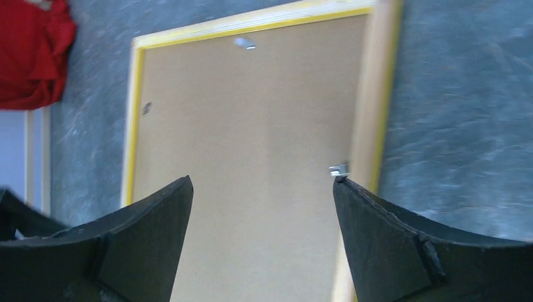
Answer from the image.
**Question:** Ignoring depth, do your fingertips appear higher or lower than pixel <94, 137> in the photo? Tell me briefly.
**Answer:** In the photo, the fingertips appear lower than pixel <94, 137>.

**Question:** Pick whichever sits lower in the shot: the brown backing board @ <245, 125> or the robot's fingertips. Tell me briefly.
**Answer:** The robot's fingertips are lower in the shot.

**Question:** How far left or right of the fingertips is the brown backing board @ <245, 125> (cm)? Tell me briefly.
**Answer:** It's 1.8 cm left.

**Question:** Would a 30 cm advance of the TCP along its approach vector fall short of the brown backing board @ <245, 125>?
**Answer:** No

